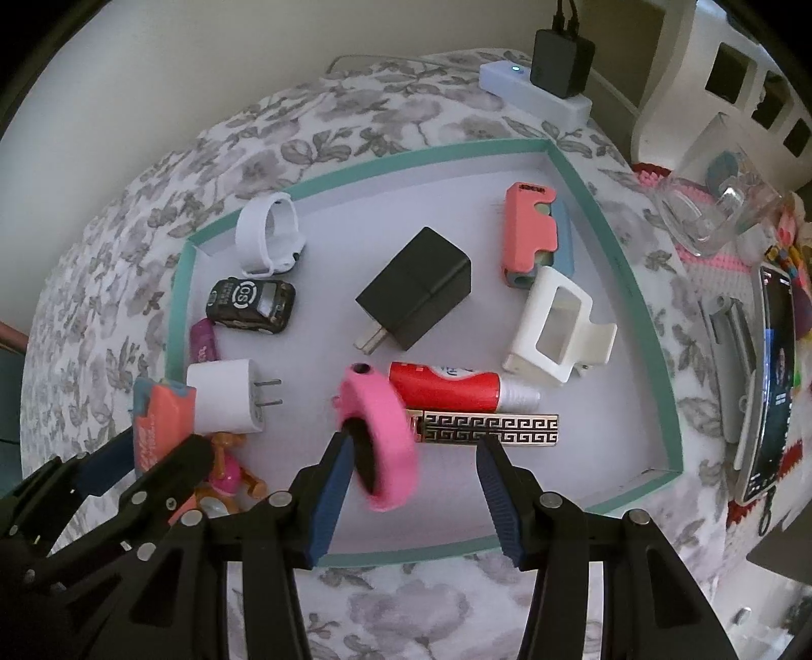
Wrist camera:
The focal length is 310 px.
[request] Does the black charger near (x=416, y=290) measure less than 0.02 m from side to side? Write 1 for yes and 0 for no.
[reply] 0
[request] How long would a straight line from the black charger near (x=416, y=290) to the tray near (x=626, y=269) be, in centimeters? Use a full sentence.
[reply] The straight-line distance between the black charger near (x=416, y=290) and the tray near (x=626, y=269) is 12.0 cm.
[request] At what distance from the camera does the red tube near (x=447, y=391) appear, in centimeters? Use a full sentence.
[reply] From where the picture was taken, the red tube near (x=447, y=391) is about 13.9 cm away.
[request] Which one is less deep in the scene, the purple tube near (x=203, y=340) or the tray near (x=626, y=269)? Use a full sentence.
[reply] Between the purple tube near (x=203, y=340) and the tray near (x=626, y=269), the lens is nearest to the tray.
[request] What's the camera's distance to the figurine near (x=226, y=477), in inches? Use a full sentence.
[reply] Relative to the camera, the figurine near (x=226, y=477) sits at a depth of 5.7 in.
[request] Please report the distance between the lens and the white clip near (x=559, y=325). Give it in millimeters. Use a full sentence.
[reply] From the viewpoint of this photo, the white clip near (x=559, y=325) is 143 mm away.
